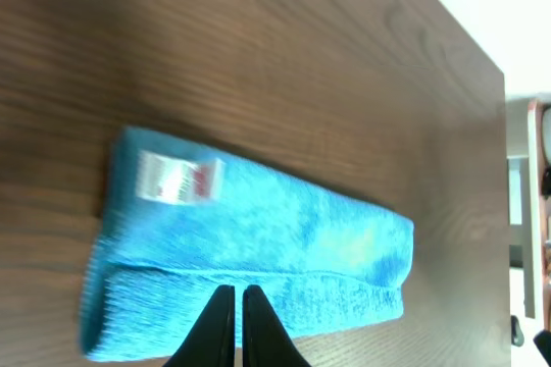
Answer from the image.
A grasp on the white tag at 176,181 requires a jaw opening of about 2.2 centimeters.
